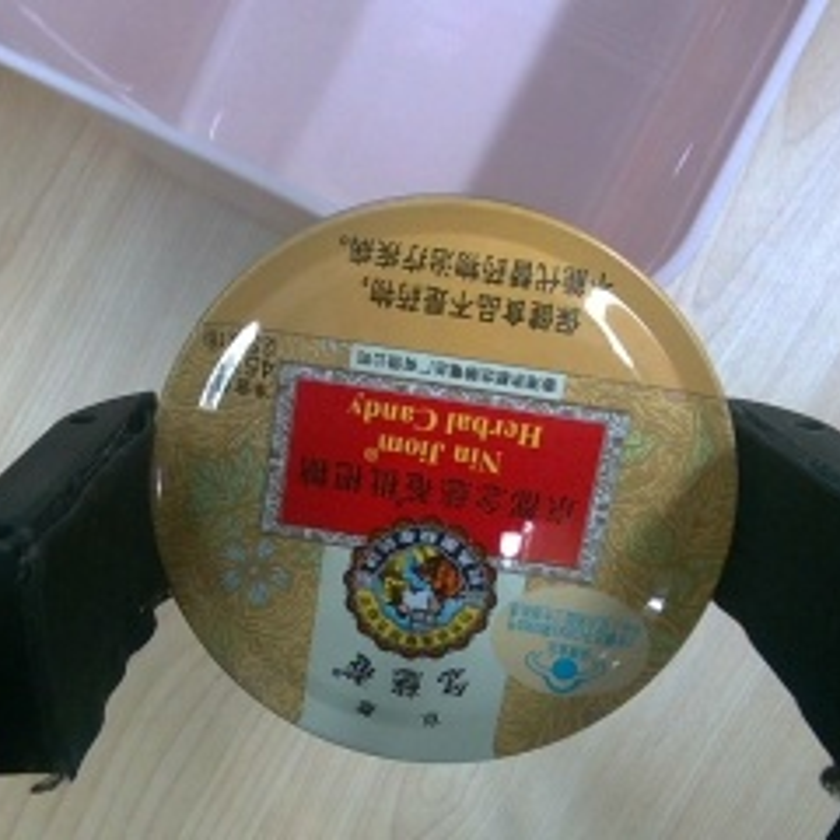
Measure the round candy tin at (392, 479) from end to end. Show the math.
Physical span ≈ 6.7 cm
Edges: (155, 479), (733, 479)
Span in the image = 733 − 155 = 578 px
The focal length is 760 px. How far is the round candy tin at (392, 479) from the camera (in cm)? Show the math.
Depth = focal length × physical span / span in the image = 760 × 6.7 / 578 = 8.8 cm
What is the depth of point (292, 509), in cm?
8.8
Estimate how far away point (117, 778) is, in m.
0.284
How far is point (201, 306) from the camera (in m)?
0.268
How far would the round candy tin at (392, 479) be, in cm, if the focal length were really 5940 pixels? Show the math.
Depth = focal length × physical span / span in the image = 5940 × 6.7 / 578 = 68.9 cm
